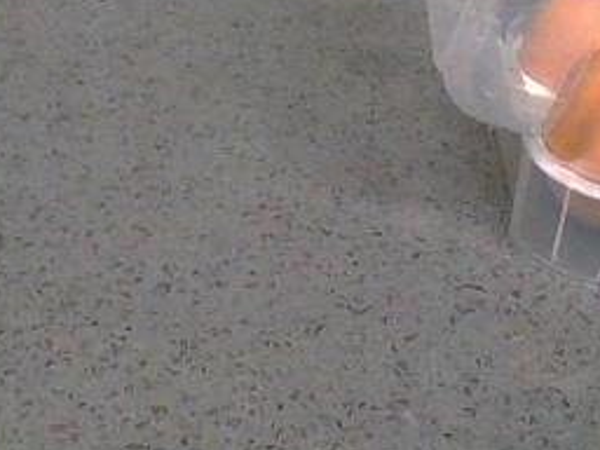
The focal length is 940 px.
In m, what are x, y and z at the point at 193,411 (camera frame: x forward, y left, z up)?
(0.218, 0.025, -0.042)

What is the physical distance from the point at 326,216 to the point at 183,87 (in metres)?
0.087

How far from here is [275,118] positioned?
0.323 m

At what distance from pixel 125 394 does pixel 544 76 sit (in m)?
0.151

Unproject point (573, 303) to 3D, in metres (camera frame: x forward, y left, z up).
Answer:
(0.261, -0.073, -0.021)

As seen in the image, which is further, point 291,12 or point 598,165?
point 291,12

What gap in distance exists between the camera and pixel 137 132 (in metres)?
0.307

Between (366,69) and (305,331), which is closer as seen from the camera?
(305,331)

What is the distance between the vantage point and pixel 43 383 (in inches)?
8.65

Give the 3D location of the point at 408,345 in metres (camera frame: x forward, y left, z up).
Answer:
(0.242, -0.027, -0.030)

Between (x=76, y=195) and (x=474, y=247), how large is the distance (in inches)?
4.65

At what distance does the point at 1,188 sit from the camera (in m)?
0.277

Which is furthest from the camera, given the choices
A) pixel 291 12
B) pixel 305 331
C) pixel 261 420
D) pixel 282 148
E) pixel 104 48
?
pixel 291 12

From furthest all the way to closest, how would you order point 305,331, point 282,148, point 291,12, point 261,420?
point 291,12 → point 282,148 → point 305,331 → point 261,420

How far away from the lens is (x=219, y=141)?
308 millimetres

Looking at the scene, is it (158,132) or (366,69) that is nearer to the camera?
(158,132)

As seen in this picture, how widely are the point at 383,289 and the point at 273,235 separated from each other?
3.6cm

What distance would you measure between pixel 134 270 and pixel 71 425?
0.054 m

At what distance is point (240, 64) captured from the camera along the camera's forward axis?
1.158ft

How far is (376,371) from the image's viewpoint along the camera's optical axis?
233 mm

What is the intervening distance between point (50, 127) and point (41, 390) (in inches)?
4.51

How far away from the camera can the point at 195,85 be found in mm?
337

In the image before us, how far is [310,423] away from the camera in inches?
8.62
